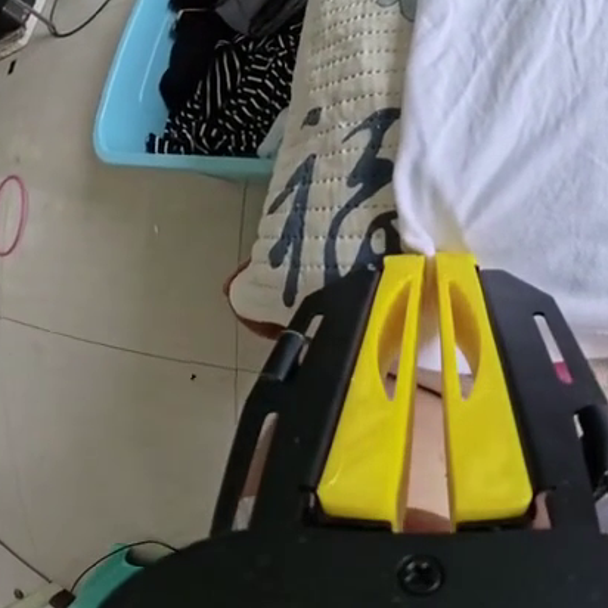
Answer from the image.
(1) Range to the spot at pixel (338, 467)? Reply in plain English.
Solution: Close to 2.8 inches.
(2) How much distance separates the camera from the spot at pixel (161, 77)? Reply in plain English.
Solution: Approximately 24.0 inches.
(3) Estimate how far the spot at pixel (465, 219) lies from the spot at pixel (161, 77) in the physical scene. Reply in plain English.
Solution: About 25.2 inches, straight-line.
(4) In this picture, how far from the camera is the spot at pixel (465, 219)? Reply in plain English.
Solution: The depth is 6.0 inches.
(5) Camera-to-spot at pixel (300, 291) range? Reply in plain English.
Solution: Looks like 8.0 inches.
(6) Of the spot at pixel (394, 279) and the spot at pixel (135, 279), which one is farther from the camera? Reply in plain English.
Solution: My answer is the spot at pixel (135, 279).
